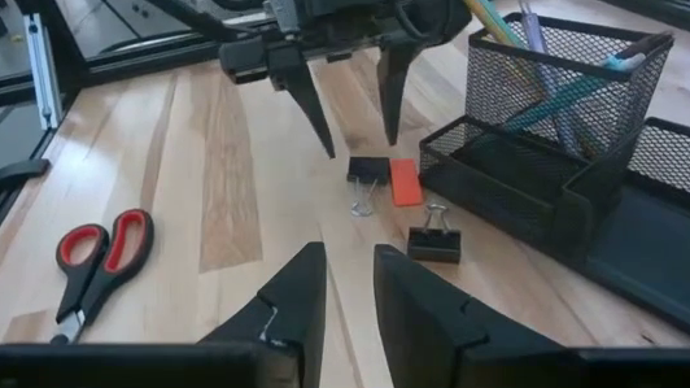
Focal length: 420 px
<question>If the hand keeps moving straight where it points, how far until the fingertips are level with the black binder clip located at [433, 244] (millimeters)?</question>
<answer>approximately 140 mm</answer>
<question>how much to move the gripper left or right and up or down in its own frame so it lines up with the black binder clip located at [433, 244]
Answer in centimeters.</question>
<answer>right by 6.7 cm, down by 7.2 cm</answer>
